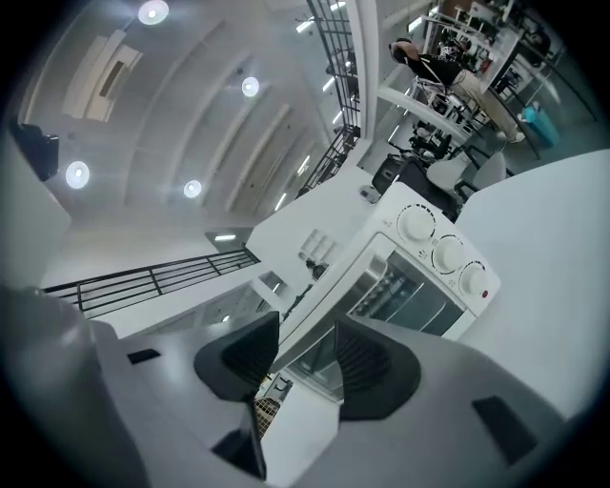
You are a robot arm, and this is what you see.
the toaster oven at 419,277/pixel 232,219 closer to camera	The toaster oven at 419,277.
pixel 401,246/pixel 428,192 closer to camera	Pixel 401,246.
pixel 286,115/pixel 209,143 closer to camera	Pixel 209,143.
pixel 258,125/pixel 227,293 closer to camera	Pixel 227,293.
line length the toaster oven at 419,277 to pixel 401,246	0.06 meters.
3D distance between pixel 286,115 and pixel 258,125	1.03 meters.
